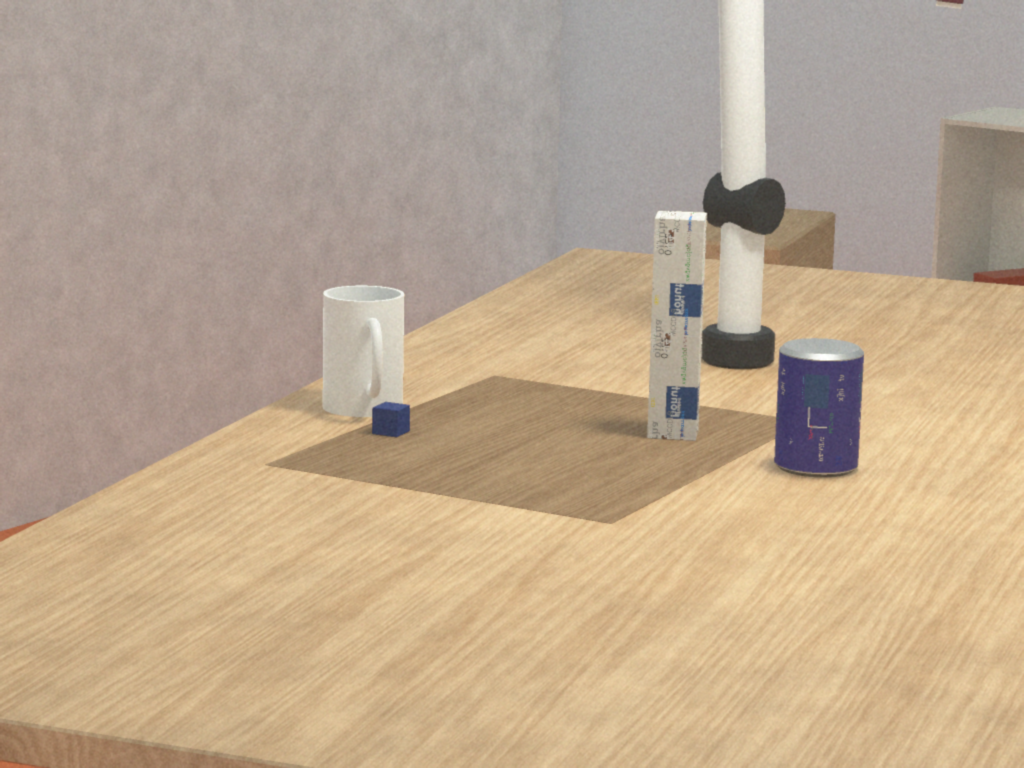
The mug located at (362, 349) has a depth from the camera of 2.56 meters.
The camera is separated from the can located at (818, 407) by 2.38 meters.
The camera sees the box located at (676, 325) at a depth of 2.49 meters.
Between point (920, 171) and the cube located at (391, 419), the object deeper in the scene is point (920, 171).
